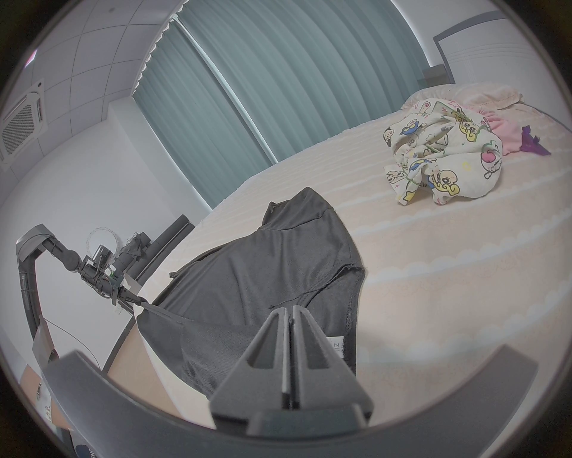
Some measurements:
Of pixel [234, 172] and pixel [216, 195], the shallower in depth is pixel [234, 172].
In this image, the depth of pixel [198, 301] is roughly 28 centimetres.
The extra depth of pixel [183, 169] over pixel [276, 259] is 189 centimetres.
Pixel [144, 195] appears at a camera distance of 176 centimetres.
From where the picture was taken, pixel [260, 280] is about 23 centimetres away.
